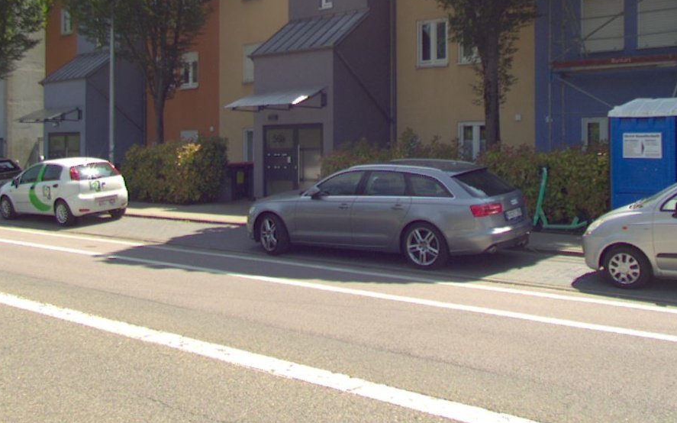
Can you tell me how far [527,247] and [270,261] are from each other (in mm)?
3946

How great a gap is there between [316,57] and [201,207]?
5.13 metres

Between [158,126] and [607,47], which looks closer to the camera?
[607,47]

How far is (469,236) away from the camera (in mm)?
10649

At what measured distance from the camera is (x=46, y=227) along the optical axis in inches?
708

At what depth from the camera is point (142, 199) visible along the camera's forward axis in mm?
21487

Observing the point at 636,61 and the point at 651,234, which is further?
the point at 636,61

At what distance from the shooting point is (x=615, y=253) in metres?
9.79

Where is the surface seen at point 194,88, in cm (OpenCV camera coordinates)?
(-508, -419, 2624)

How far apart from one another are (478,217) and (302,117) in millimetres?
9764

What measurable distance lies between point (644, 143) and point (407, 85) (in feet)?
28.7

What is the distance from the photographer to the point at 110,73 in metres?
26.7

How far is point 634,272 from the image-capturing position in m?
9.49

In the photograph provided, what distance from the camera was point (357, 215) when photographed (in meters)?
11.6

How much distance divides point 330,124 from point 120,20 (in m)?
7.93

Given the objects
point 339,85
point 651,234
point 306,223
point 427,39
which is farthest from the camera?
point 427,39

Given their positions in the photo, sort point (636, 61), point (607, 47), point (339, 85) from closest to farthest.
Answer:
point (636, 61) < point (607, 47) < point (339, 85)

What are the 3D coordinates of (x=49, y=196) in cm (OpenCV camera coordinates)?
(-677, -33, 1752)

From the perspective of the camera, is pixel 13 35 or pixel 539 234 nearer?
pixel 539 234

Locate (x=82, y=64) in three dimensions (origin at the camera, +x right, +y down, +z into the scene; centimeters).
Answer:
(-970, -538, 2787)

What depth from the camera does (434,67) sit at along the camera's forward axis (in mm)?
20034

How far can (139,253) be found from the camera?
42.3 feet

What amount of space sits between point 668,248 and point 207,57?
19.2m
